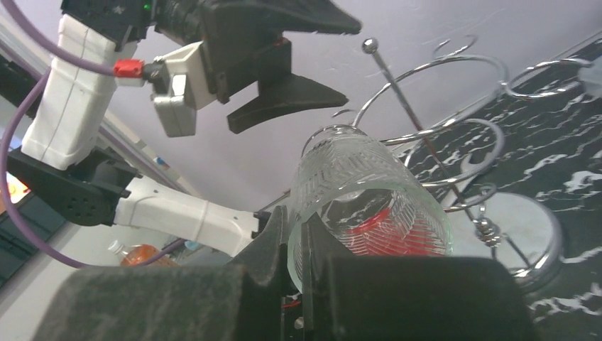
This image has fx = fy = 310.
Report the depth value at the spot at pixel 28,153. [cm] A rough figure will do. 36
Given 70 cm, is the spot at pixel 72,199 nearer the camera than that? Yes.
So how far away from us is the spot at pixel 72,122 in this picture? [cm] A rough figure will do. 35
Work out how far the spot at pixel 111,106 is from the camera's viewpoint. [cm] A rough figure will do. 68
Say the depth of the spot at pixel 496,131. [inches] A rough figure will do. 21
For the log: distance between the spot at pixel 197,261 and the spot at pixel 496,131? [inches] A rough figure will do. 31
